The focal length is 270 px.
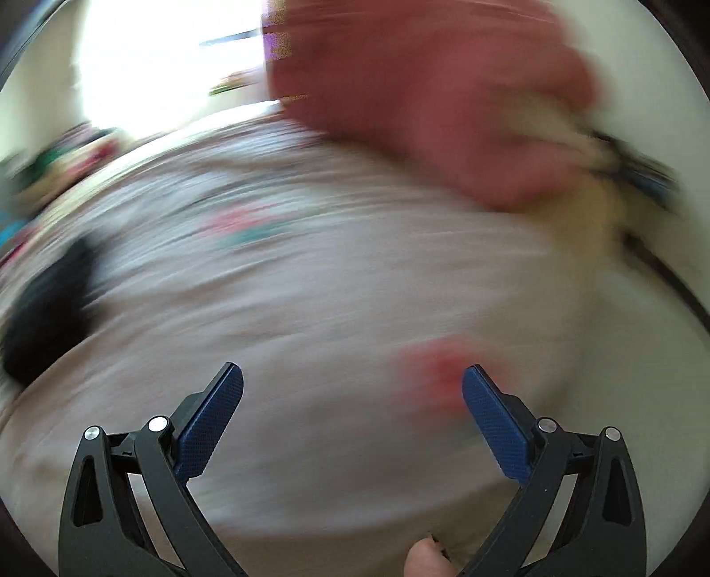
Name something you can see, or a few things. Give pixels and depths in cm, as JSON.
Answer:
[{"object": "bedspread", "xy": [310, 289], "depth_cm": 18.1}]

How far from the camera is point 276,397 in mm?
124

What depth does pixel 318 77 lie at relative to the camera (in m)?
0.374

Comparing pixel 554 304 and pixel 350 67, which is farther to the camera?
pixel 350 67

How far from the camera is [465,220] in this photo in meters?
0.230

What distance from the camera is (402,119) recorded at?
325 millimetres

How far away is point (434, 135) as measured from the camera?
285 millimetres

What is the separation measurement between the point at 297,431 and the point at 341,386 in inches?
1.22

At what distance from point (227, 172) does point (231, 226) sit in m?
0.195

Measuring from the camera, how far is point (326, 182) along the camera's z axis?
1.050 feet

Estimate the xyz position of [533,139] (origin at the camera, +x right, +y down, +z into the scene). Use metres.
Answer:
(0.172, -0.145, 0.187)

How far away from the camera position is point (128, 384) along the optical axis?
124 mm

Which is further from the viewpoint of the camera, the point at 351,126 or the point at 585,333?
the point at 351,126

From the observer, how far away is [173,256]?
23.4 cm

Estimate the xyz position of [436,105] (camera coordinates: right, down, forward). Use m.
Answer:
(0.100, -0.221, 0.259)

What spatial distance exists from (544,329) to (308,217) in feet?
0.736

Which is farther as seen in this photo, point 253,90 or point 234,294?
point 253,90

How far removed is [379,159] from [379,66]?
153 mm
